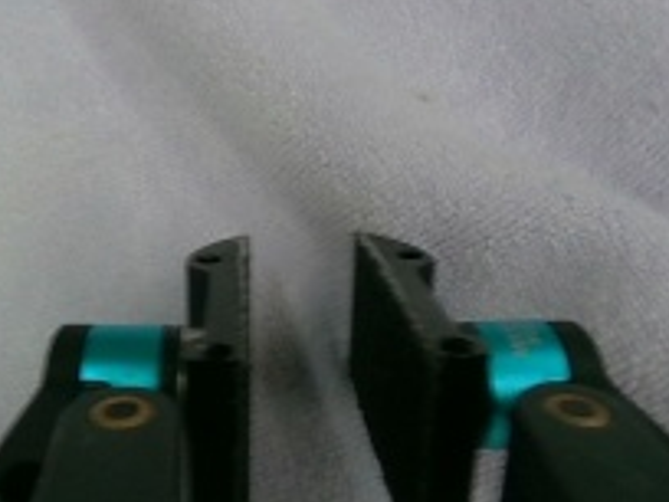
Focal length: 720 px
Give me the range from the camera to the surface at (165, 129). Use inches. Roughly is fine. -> 6 in
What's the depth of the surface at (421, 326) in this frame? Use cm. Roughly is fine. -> 8 cm
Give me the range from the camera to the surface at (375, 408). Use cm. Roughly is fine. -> 10 cm
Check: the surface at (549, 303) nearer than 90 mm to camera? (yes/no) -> no
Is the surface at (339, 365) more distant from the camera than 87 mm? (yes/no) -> yes
